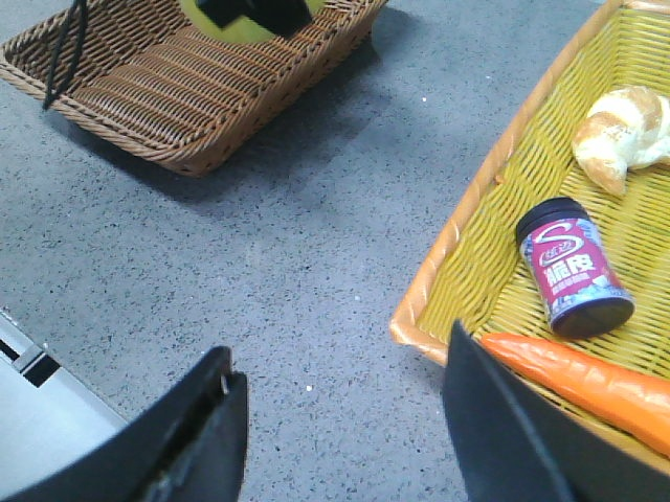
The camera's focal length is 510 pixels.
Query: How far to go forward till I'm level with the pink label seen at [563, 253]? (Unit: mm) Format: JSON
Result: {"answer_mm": 193}
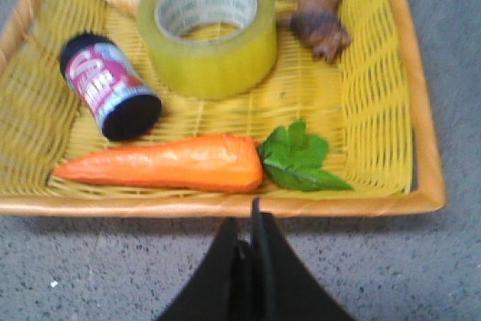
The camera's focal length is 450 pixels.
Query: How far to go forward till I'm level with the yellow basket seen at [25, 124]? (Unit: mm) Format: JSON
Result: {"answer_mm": 194}
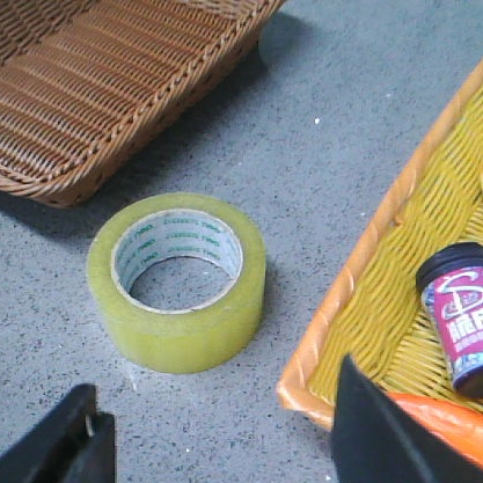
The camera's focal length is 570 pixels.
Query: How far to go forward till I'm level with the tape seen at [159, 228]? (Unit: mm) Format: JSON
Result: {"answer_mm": 270}
